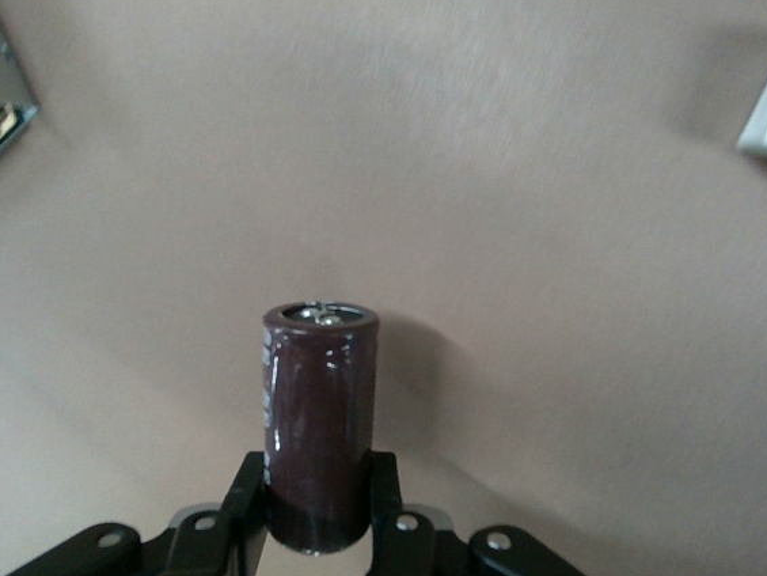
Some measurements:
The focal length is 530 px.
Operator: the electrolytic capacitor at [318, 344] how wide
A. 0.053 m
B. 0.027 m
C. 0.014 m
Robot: B
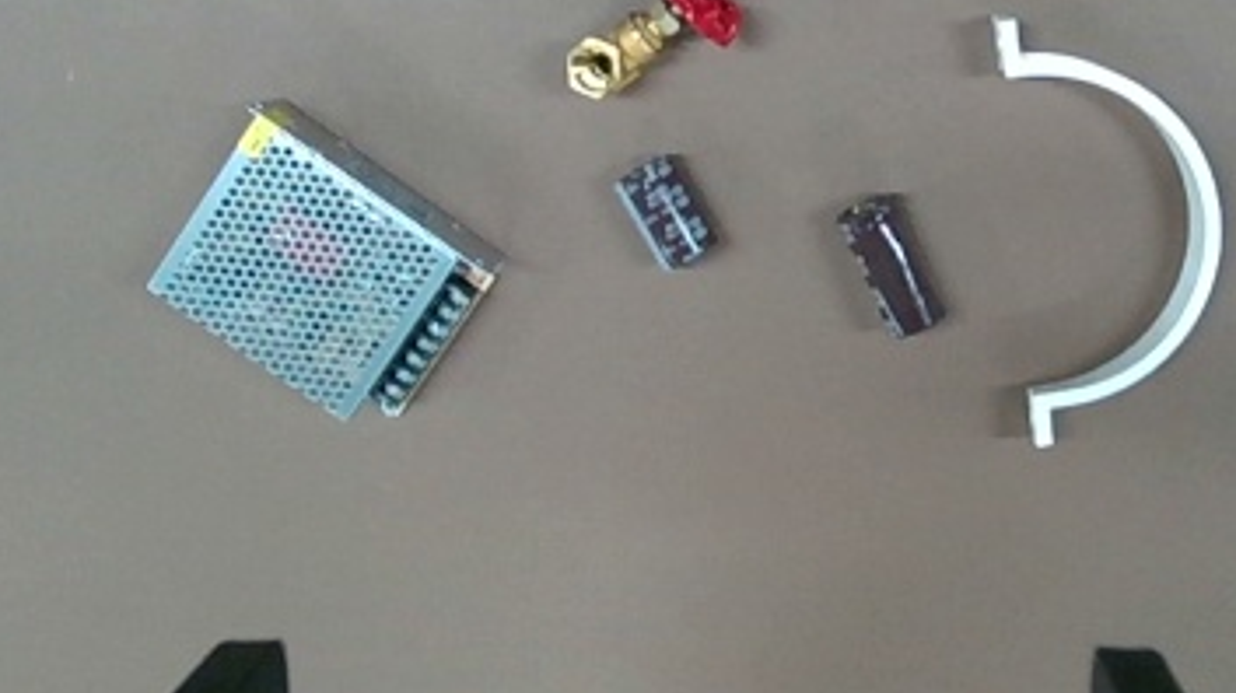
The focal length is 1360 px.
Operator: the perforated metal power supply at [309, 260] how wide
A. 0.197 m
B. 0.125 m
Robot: B
